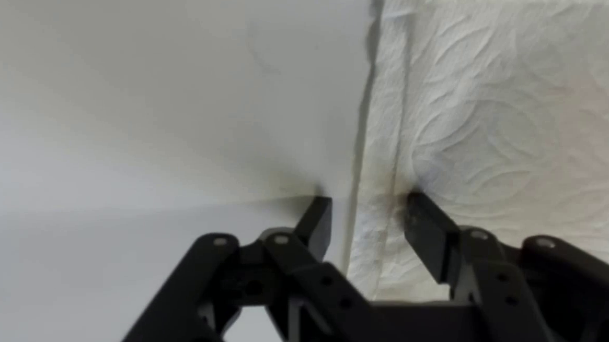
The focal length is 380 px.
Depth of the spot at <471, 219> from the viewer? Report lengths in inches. 6.9 in.
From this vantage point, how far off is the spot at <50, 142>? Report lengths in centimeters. 13.6 cm.
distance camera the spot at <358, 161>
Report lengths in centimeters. 15.5 cm.
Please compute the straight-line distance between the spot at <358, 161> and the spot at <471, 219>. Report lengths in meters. 0.064 m.
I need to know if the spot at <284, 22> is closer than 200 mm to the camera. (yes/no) Yes.
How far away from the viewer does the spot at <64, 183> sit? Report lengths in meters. 0.144 m.
